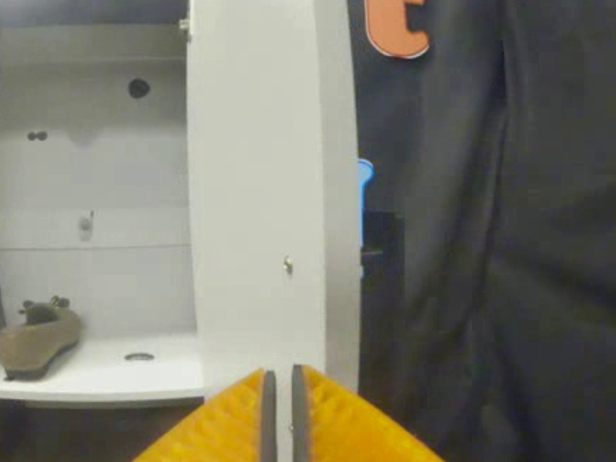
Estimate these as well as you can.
### Report the depth value at the shelf at (104, 377). Don't guess: give 'not visible' if it isn't shown.
The shelf at (104, 377) lies at roughly 0.528 metres from the camera.

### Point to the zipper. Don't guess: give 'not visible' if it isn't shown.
not visible

